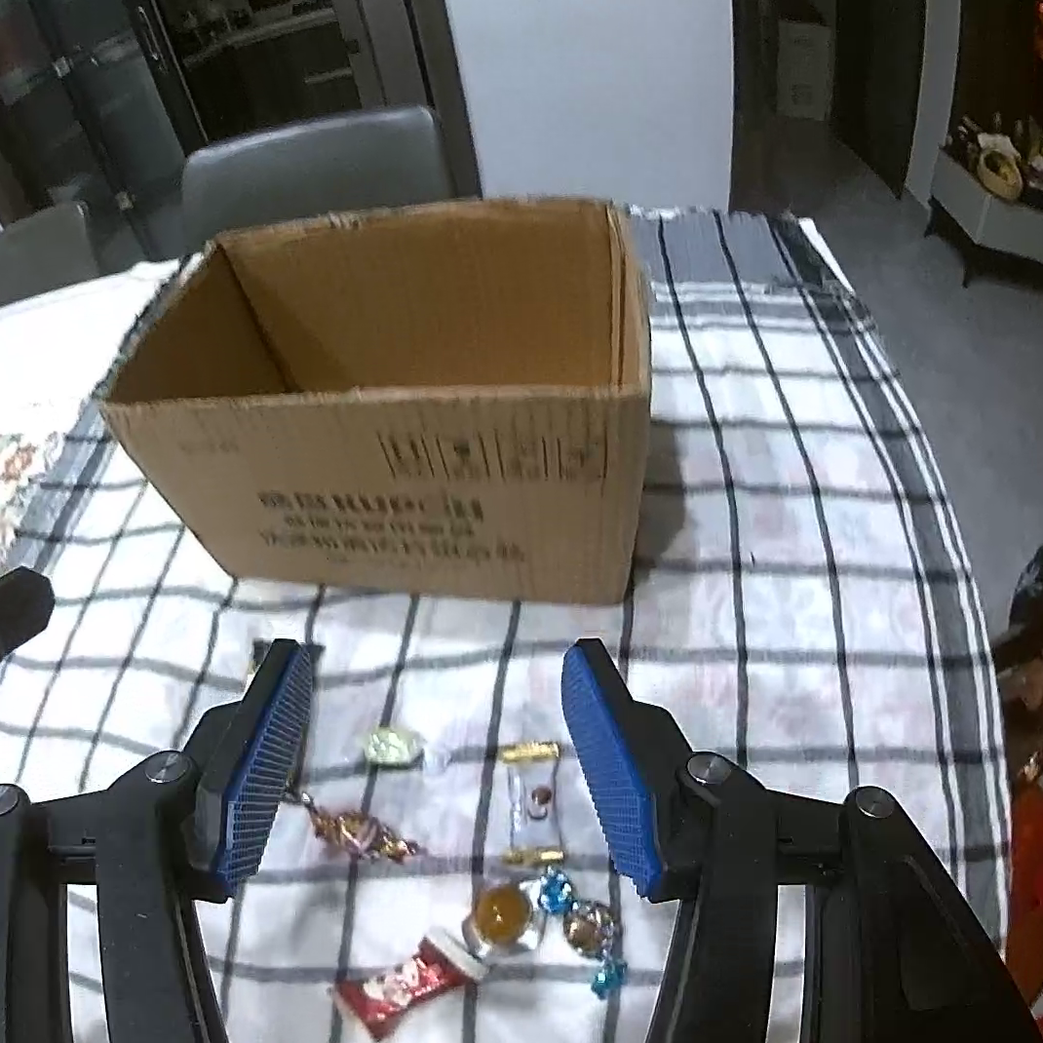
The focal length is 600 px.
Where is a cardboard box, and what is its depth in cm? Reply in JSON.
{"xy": [428, 492], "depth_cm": 24.0}
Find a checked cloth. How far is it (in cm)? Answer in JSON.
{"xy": [769, 502], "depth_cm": 31.6}
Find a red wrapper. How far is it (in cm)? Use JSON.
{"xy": [404, 985], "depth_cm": 18.9}
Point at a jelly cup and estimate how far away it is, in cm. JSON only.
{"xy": [501, 916], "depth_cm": 20.8}
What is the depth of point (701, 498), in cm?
32.8
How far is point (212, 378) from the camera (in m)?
0.33
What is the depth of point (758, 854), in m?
0.06
